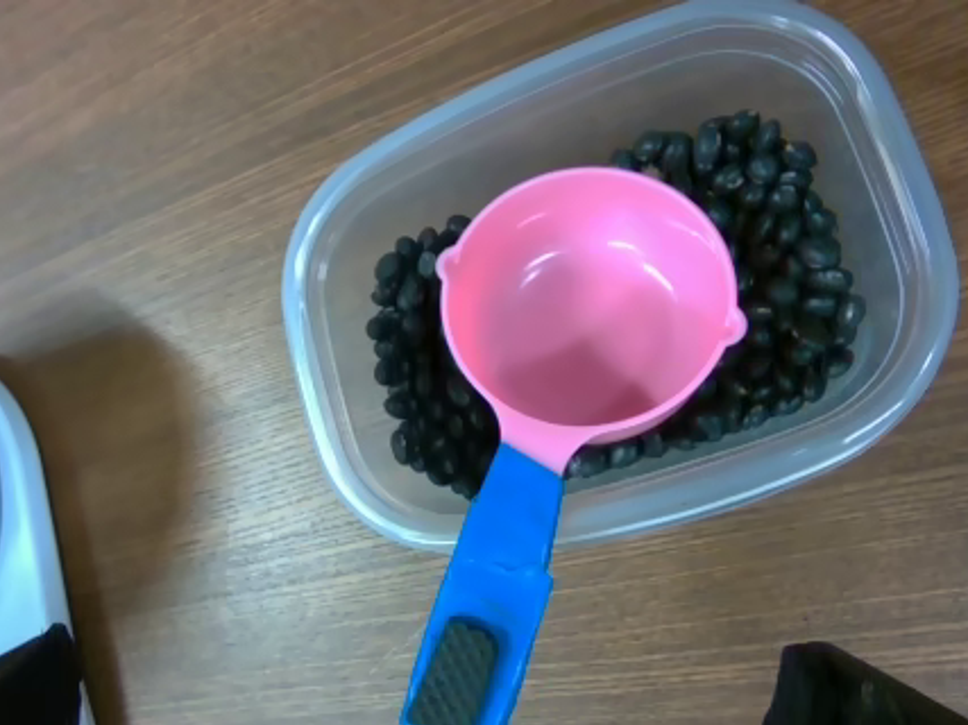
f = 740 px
From the camera's view, the scale at (3,603) is located, with respect to the hand, on the left.
Vertical direction in the photo, the scale at (3,603) to the pink scoop at (588,302): up.
The side of the image the scale at (3,603) must move toward to reach the pink scoop at (588,302) is the right.
toward the scale at (3,603), the camera-relative depth direction for the pink scoop at (588,302): farther
